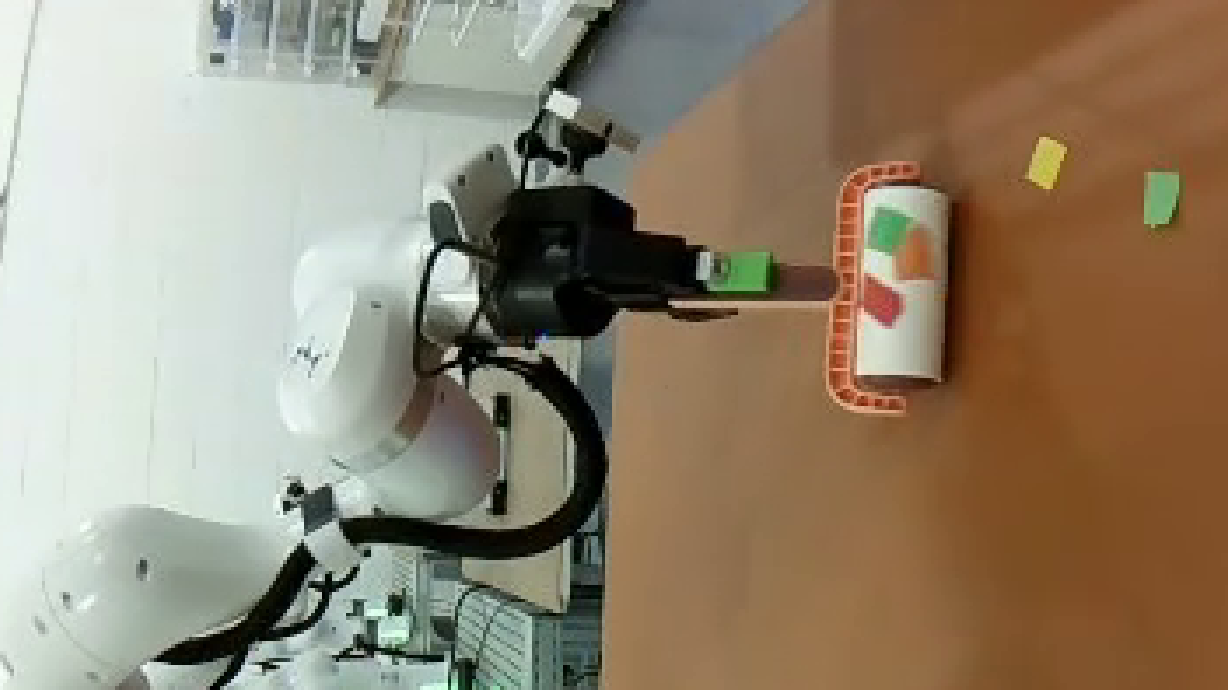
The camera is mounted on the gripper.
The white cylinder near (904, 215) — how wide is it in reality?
Approximately 4.8cm.
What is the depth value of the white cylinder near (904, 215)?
Approximately 65.8cm.
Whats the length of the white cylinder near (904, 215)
Approximately 11.0cm.
